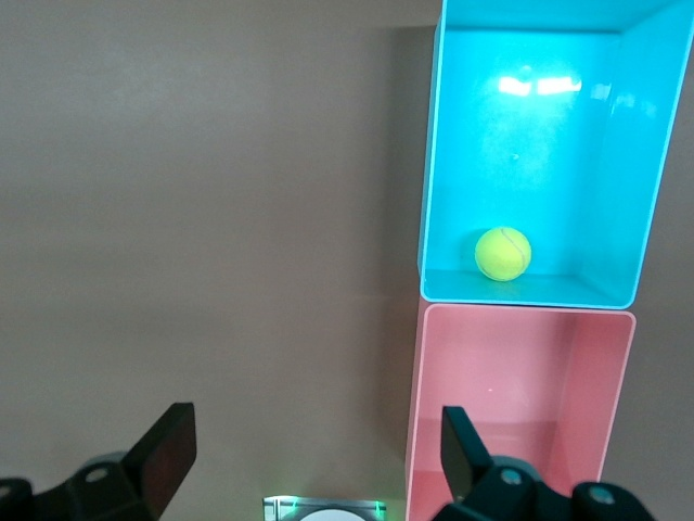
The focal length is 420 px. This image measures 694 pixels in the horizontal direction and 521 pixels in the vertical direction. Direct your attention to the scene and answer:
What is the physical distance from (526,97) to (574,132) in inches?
2.98

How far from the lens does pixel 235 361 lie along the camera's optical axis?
604mm

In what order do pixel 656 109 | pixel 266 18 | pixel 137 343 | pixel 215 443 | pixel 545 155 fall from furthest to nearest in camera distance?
pixel 215 443 > pixel 137 343 > pixel 545 155 > pixel 266 18 > pixel 656 109

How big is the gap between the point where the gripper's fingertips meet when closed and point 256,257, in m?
0.42

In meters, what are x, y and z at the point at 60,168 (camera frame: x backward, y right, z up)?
(-0.542, -0.378, 0.122)

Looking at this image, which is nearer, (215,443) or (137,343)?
(137,343)

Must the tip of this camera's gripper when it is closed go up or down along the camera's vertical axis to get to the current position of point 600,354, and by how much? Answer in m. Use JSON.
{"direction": "down", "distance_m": 0.056}

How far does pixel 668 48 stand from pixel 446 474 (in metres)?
0.49

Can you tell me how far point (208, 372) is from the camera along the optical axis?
2.001 feet

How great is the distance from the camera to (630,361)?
1.933 ft

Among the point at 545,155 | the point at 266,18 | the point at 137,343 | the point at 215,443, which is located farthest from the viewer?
the point at 215,443

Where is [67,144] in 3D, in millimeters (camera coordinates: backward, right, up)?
(-534, -362, 151)

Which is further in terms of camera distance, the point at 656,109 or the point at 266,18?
the point at 266,18

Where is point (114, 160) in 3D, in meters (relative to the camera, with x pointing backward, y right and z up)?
(-0.538, -0.304, 0.132)

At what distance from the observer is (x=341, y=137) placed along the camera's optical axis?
1.721 ft

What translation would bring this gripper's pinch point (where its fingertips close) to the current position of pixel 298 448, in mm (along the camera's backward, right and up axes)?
(-474, -67, -225)

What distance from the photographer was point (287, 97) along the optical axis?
0.51m

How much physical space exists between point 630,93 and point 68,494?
59.0 cm

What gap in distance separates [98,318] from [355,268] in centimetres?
37.3

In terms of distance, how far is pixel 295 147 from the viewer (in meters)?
0.53

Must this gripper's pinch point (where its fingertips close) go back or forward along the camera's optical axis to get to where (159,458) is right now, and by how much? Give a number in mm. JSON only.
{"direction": "back", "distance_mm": 43}

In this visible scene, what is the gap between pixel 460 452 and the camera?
12.1 centimetres

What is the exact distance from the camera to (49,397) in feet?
2.05

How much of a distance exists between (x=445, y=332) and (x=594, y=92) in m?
0.35

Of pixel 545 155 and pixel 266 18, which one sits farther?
pixel 545 155

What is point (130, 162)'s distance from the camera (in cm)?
53.8

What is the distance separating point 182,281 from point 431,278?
0.34 meters
